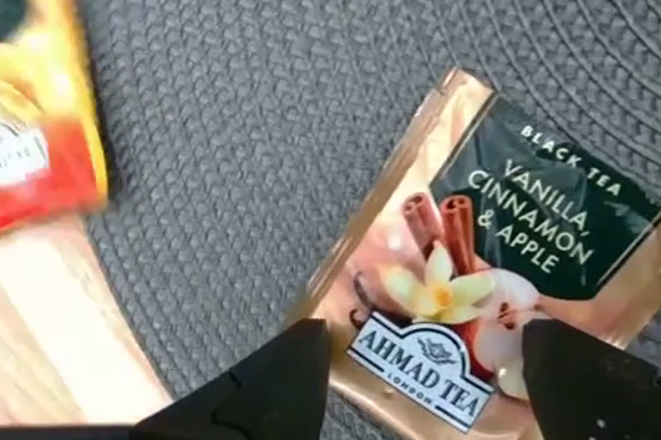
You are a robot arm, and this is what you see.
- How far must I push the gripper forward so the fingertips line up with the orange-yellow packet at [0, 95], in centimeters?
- Moving straight along its axis, the tool tip reaches the level of the orange-yellow packet at [0, 95] after 4.0 cm.
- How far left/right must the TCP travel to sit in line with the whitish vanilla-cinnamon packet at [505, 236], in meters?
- I need to move sideways to line up with the whitish vanilla-cinnamon packet at [505, 236], and the move is 0.016 m to the right.
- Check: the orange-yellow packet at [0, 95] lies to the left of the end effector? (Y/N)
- Y
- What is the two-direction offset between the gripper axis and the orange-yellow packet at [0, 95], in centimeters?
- Aligning the claw with the orange-yellow packet at [0, 95] in the tool frame takes 11.5 cm to the left and 4.9 cm up.
